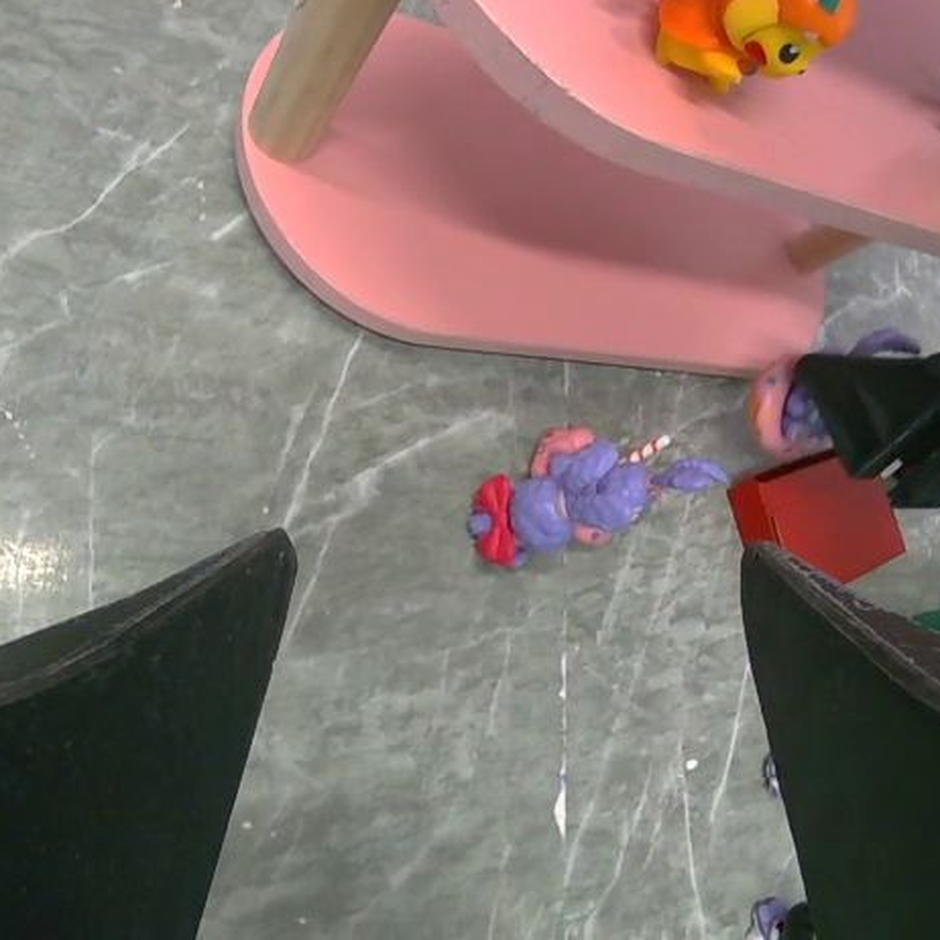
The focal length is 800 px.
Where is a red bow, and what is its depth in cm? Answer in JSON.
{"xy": [499, 544], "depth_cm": 37.9}
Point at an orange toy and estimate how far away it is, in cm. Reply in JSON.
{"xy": [761, 19], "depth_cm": 21.6}
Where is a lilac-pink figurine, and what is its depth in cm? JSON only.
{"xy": [584, 491], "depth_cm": 35.1}
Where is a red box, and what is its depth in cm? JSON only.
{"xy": [806, 507], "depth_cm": 49.9}
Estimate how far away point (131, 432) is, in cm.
32.1
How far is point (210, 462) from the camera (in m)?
0.34
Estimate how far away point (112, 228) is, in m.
0.34
